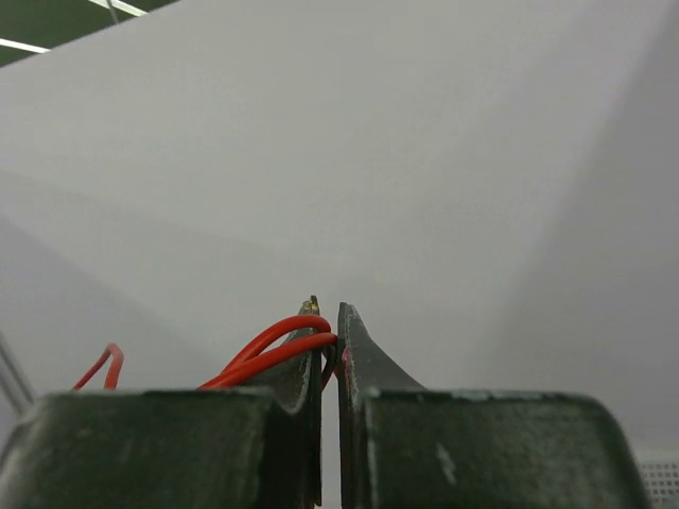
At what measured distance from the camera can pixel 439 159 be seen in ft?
1.860

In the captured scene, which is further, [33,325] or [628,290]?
[33,325]

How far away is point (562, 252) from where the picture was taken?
1.915 feet

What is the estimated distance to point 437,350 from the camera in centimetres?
65.3

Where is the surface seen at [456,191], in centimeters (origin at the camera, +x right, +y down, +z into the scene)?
(16.6, -8.9, 57.6)

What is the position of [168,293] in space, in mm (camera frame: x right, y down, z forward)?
(-274, 61, 670)

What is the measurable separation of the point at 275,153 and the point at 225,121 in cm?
8.2

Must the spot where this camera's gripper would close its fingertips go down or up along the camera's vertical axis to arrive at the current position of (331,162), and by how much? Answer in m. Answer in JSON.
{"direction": "up", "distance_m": 0.151}

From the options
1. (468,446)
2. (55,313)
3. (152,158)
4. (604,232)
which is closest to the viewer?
(468,446)

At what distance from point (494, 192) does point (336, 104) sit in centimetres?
24.8

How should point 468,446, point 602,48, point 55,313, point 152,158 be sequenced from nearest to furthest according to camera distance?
1. point 468,446
2. point 602,48
3. point 152,158
4. point 55,313

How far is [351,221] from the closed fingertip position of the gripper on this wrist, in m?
0.463

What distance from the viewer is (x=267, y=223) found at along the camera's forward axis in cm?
61.9

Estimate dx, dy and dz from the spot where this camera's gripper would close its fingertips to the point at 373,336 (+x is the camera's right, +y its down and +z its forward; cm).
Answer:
(6.0, 10.8, 50.8)

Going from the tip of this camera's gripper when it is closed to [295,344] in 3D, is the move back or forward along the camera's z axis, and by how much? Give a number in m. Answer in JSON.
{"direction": "back", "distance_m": 0.047}

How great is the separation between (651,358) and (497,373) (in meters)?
0.226

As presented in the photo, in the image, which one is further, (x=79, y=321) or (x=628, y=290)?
(x=79, y=321)

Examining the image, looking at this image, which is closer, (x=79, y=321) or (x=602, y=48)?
(x=602, y=48)

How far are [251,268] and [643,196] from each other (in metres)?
0.558

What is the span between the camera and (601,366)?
630 millimetres

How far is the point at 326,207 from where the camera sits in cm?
60.4

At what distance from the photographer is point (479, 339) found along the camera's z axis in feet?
2.096

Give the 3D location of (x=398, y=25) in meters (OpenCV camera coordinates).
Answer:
(0.078, -0.292, 0.524)

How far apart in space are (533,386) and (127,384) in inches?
27.20

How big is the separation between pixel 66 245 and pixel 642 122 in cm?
85.3

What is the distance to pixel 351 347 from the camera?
101 millimetres

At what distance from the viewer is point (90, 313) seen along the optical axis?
0.698m
